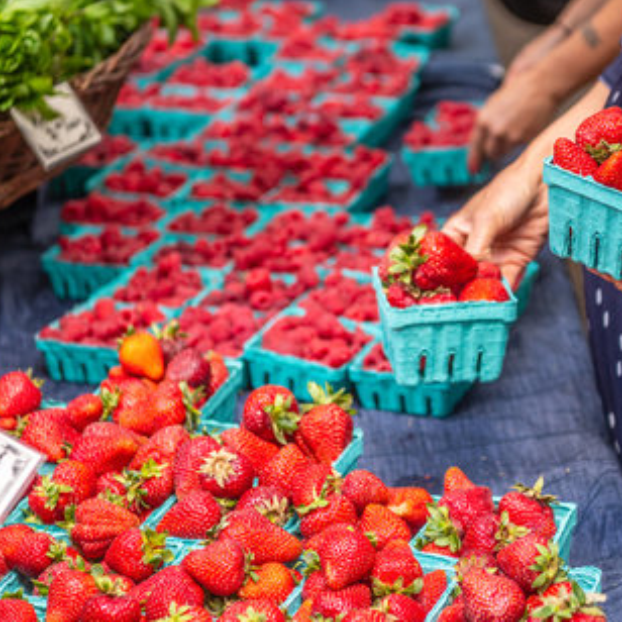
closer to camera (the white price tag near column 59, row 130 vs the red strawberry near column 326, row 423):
The red strawberry.
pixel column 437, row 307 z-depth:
4 feet.
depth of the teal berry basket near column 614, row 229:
4 feet.
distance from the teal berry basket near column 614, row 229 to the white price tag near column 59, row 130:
2 feet.
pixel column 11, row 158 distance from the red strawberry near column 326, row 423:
2 feet.
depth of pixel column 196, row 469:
4 feet.
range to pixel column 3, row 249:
6 feet.
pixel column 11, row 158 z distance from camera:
6 feet.
